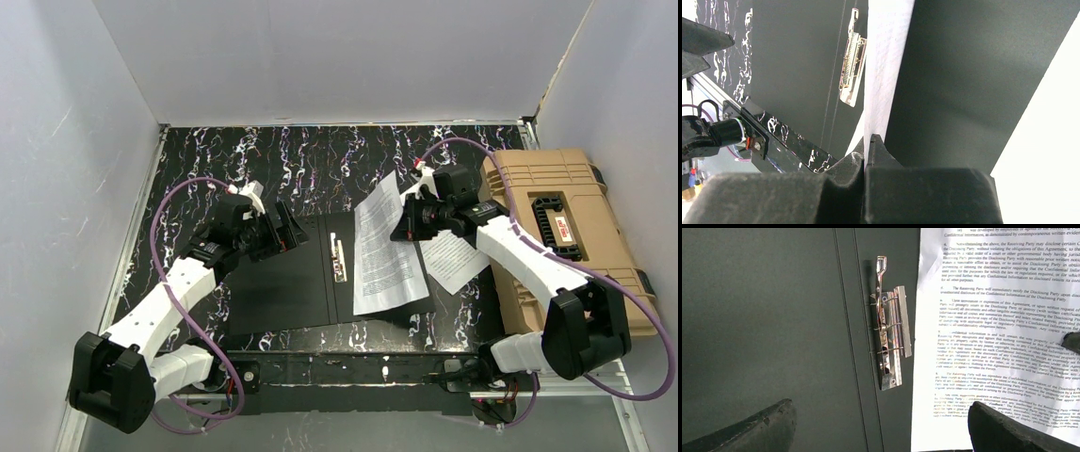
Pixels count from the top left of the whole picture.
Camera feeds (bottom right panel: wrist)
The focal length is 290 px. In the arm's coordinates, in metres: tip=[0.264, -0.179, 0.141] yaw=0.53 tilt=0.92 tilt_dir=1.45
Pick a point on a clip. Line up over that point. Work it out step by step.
Clip: pixel (892, 335)
Going straight down, the gripper lands at: (791, 370)
Gap right in the picture ≈ 0.097 m
Gap up in the picture ≈ 0.025 m
Picture right, in the arm's axes = (cos(yaw), sin(yaw)) = (cos(0.53), sin(0.53)) = (0.863, 0.506)
Picture up, in the arm's axes = (-sin(yaw), cos(yaw)) = (-0.506, 0.863)
Move = gap right * picture right + gap up * picture up = 0.097 * (0.863, 0.506) + 0.025 * (-0.506, 0.863) = (0.071, 0.071) m
New position = tip + move = (0.264, -0.179) + (0.071, 0.071) = (0.335, -0.108) m
Distance to move = sqrt(0.071^2 + 0.071^2) = 0.100 m
Lined up before moving (within 0.02 m)? 0.100 >= 0.02, so no
